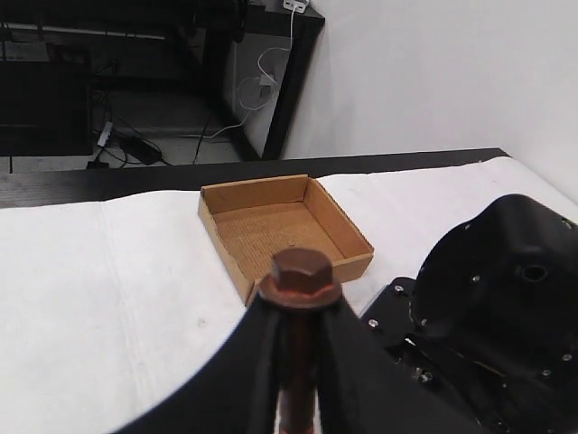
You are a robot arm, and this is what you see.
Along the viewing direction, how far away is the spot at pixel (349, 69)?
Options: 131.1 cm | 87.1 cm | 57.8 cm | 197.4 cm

131.1 cm

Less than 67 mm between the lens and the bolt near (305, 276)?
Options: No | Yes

No

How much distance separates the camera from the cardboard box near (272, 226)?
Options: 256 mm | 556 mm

556 mm

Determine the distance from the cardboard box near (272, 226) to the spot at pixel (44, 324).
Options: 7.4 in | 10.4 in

10.4 in

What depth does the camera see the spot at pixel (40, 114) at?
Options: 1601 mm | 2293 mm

1601 mm

